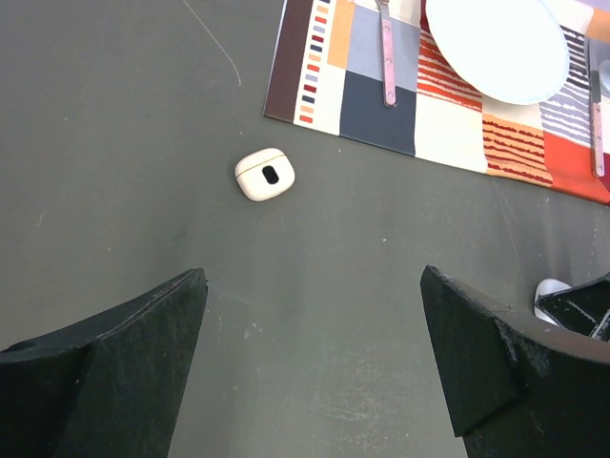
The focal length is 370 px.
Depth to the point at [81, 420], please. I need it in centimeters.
7.2
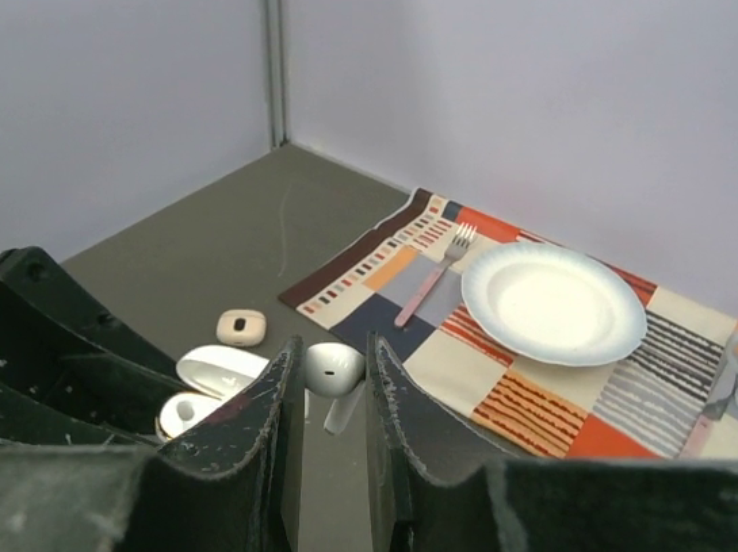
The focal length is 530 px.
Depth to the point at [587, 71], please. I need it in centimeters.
62.9
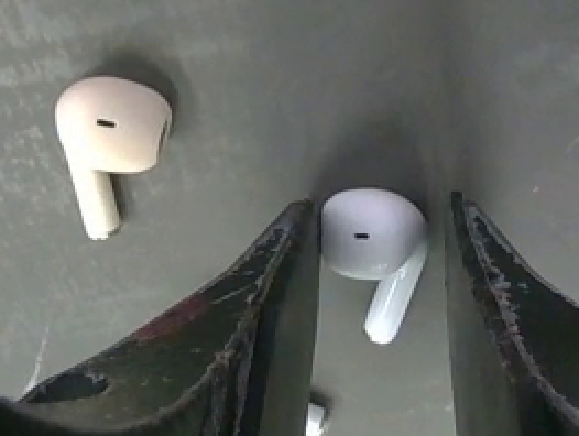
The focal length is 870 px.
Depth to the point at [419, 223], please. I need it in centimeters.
14.8
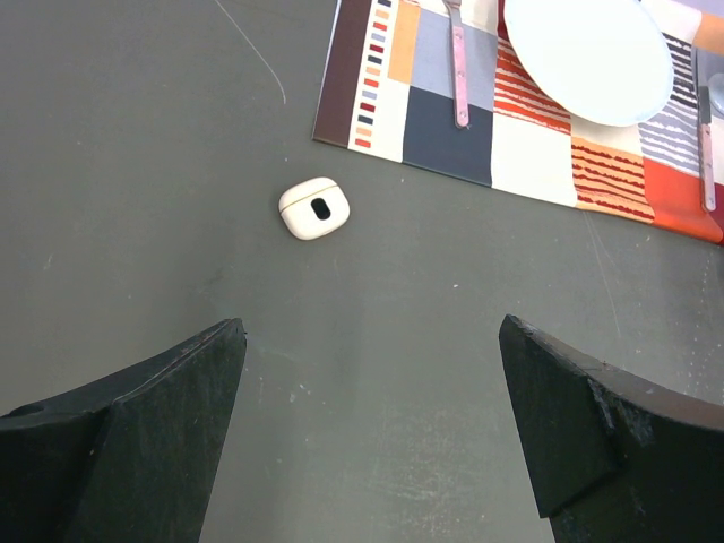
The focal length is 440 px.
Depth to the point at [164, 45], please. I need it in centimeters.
37.5
